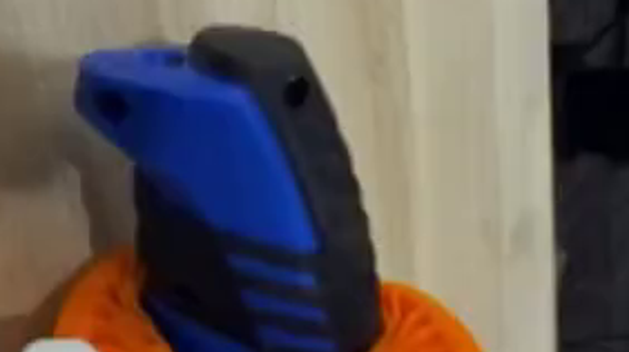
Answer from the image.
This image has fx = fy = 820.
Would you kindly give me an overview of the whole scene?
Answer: A blue and black object with a ridged edge and striped lower part stands out in the middle of a slightly blurry view. Something bright orange surrounds its lower end, and a pale, wood-like surface lies behind it. A dark area runs along the right side.
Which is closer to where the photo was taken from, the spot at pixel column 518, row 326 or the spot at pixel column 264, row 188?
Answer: The spot at pixel column 264, row 188.
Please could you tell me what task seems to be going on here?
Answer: Unclear; possibly handling the blue and black object
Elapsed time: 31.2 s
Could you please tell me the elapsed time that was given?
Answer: 31.2 s
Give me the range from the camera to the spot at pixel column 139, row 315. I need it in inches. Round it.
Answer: ~6 inches.
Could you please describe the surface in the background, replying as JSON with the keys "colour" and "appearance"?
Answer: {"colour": "pale beige", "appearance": "wood-like grain"}
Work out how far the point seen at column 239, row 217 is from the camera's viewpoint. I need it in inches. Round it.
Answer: ~6 inches.
